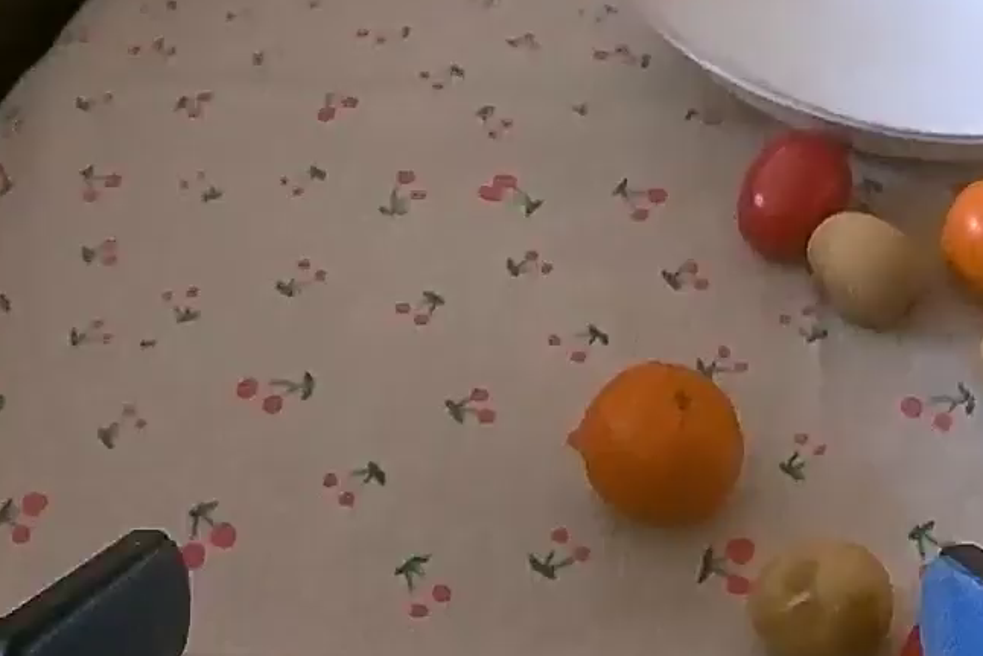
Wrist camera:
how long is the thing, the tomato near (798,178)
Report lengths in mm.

36 millimeters.

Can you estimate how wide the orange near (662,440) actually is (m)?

0.035 meters.

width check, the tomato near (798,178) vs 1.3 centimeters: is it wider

Yes.

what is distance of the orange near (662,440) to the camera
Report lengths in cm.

22.9 centimeters.

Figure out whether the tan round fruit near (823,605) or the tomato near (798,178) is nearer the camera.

The tan round fruit.

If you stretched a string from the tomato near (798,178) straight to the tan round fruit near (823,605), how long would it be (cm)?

12.3 centimeters.

